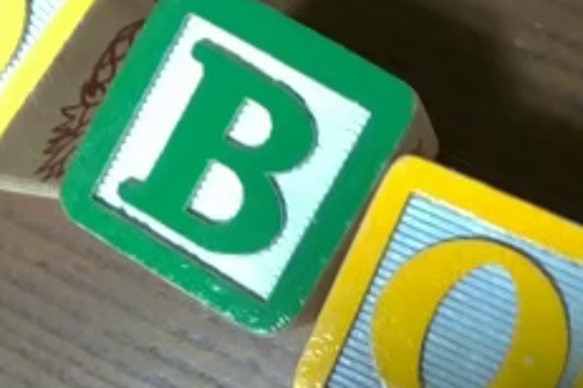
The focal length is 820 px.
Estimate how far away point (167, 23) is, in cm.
8.7
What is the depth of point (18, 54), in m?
0.089
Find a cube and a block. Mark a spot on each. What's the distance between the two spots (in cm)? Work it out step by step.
Cube: at (253, 127), depth ~ 8.6 cm
Block: at (488, 306), depth ~ 8.2 cm
Offset across the image ~ 3.0 cm
Depth offset = 8.6 - 8.2 = 0.4 cm
Straight-line distance = sqrt(offset across the image**2 + depth offset**2) = sqrt(3.0**2 + 0.4**2) = 3.0 cm
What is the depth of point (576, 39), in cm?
11.0
